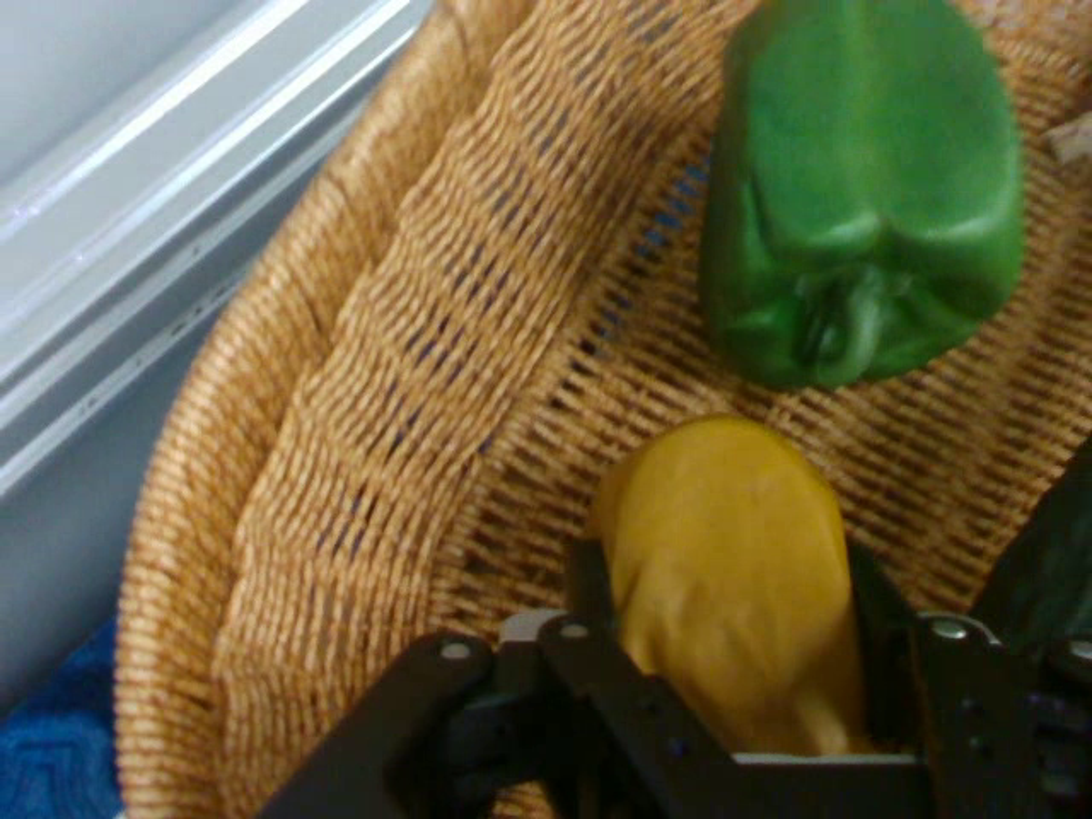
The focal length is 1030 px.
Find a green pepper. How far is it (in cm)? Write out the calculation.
Pixel: (862, 180)
Opposite edges: (708, 194), (1022, 194)
Span in the image = 1022 - 708 = 314 px
Physical span ≈ 6.6 cm
Depth = focal length × physical span / span in the image = 1030 × 6.6 / 314 = 21.6 cm
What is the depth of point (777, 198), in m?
0.222
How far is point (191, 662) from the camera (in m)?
0.182
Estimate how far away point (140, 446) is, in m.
0.429
